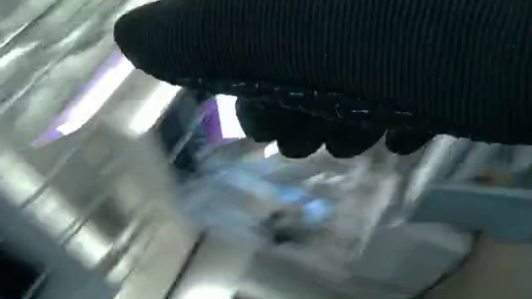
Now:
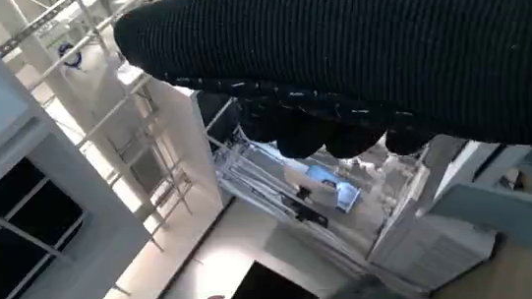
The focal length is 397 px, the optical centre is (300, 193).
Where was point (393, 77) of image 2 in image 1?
on the gripper
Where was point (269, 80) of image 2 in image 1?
on the gripper
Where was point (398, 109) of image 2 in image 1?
on the gripper
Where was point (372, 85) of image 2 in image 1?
on the gripper
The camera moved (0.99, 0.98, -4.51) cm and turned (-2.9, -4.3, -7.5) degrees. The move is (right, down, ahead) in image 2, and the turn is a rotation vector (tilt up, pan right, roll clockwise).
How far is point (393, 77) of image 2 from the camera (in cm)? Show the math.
Same point in image 1: it moves with the camera, so can't triangulate
Depth: about 8.3 cm
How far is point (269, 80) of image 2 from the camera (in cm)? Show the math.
Same point in image 1: it moves with the camera, so can't triangulate
Depth: about 9.2 cm
